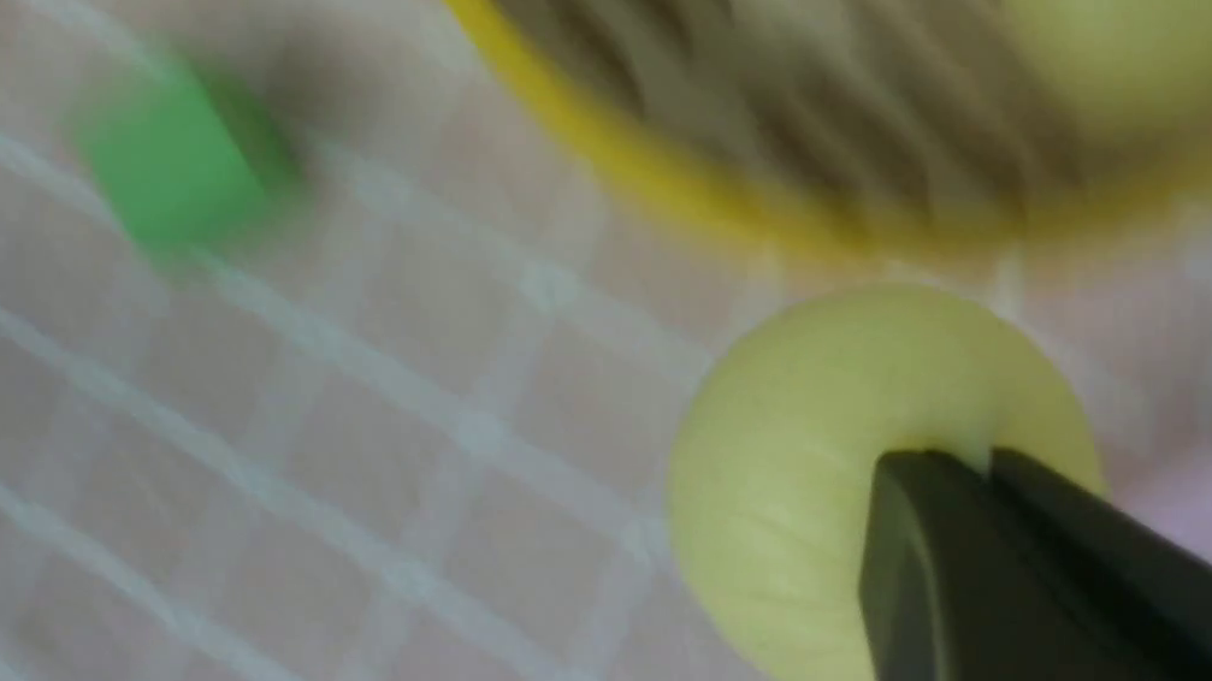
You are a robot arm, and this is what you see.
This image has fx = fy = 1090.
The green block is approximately 41 mm in width.
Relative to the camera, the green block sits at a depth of 247 mm.
